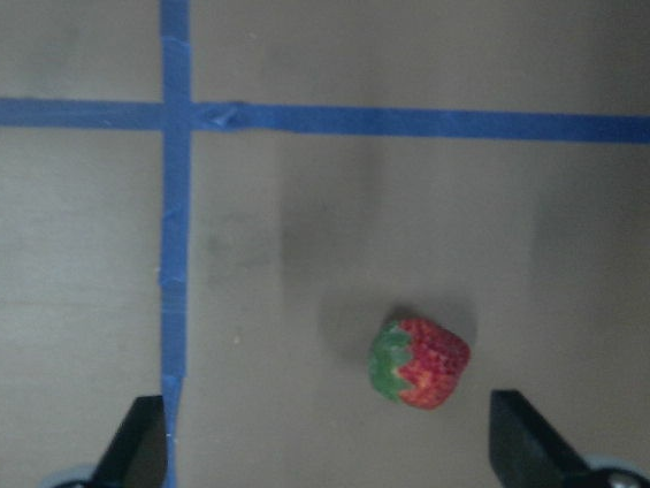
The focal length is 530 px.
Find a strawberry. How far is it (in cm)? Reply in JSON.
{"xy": [418, 360], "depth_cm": 18.4}
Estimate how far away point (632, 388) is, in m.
0.216
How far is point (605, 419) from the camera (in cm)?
21.9
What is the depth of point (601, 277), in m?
0.205
